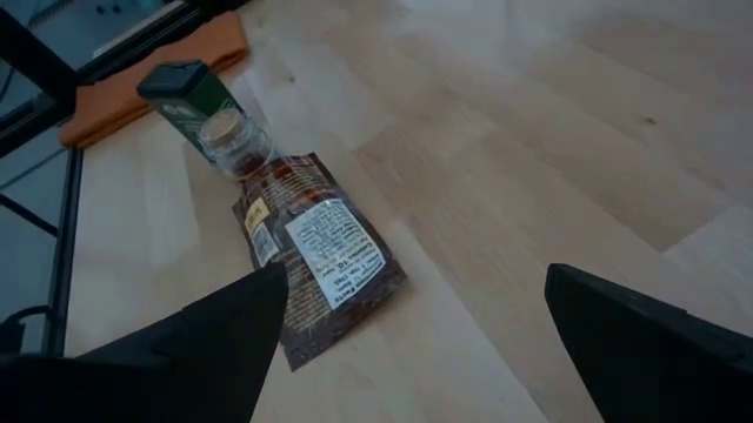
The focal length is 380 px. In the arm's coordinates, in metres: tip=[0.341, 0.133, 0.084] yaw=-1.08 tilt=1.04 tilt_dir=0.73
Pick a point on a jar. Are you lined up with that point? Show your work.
Jar: at (241, 146)
Spot straight below the gripper: (471, 358)
Error right in the picture ≈ -0.119 m
Error up in the picture ≈ 0.131 m
Picture right, in the arm's axes = (cos(yaw), sin(yaw)) = (cos(-1.08), sin(-1.08)) = (0.471, -0.882)
Picture up, in the arm's axes = (-sin(yaw), cos(yaw)) = (0.882, 0.471)
Move = error right × picture right + error up × picture up = -0.119 × (0.471, -0.882) + 0.131 × (0.882, 0.471) = (0.059, 0.167) m
Target = tip + move = (0.341, 0.133) + (0.059, 0.167) = (0.400, 0.300) m
Length of the move = √(0.059² + 0.167²) = 0.177 m
Lined up (within 0.02 m)? 0.177 ≥ 0.02, so no
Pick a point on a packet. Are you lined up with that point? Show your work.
Packet: at (312, 252)
Spot straight below the gripper: (471, 358)
Error right in the picture ≈ -0.083 m
Error up in the picture ≈ 0.067 m
Picture right, in the arm's axes = (cos(yaw), sin(yaw)) = (cos(-1.08), sin(-1.08)) = (0.471, -0.882)
Picture up, in the arm's axes = (-sin(yaw), cos(yaw)) = (0.882, 0.471)
Move = error right × picture right + error up × picture up = -0.083 × (0.471, -0.882) + 0.067 × (0.882, 0.471) = (0.020, 0.105) m
Target = tip + move = (0.341, 0.133) + (0.020, 0.105) = (0.361, 0.238) m
Length of the move = √(0.020² + 0.105²) = 0.107 m
Lined up (within 0.02 m)? 0.107 ≥ 0.02, so no
